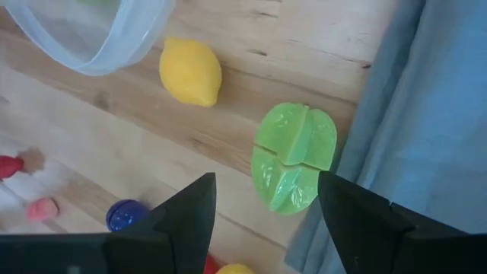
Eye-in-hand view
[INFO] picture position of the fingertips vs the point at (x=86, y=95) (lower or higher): Lower.
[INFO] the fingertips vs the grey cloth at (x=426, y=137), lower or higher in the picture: Lower.
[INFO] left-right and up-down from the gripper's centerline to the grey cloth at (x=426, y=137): Right by 3.5 inches and up by 0.4 inches.
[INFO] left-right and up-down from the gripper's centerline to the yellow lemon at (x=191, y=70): Left by 1.9 inches and up by 1.6 inches.
